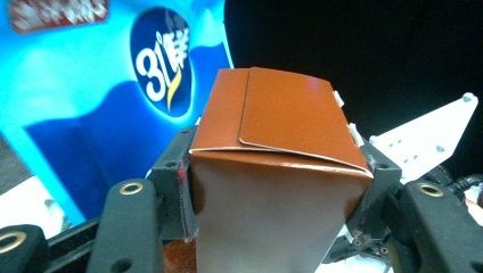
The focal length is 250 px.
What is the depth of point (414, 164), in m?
0.186
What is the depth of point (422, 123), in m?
0.210
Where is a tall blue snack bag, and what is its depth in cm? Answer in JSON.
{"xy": [113, 63], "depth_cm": 10.9}
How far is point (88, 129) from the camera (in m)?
0.098
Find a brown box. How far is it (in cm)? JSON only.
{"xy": [283, 176], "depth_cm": 7.4}
